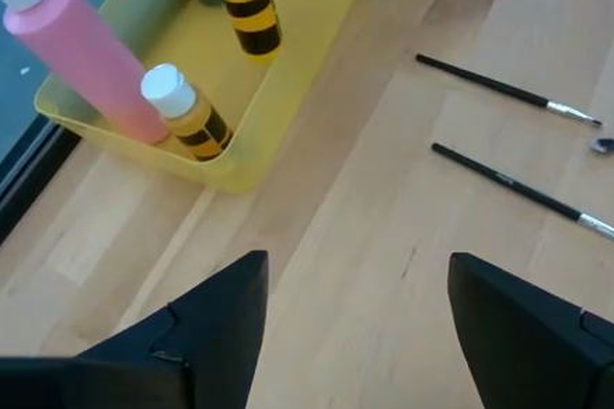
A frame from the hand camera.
Getting the bottle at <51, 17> to the yellow tray at <175, 31> means moving it which way on screen, right or left?
right
What is the depth of the yellow tray at <175, 31> relative to the bottle, as seen from the camera: closer or farther?
farther
what vertical direction in the picture gets the gripper away from the yellow tray at <175, 31>, down or up?
down
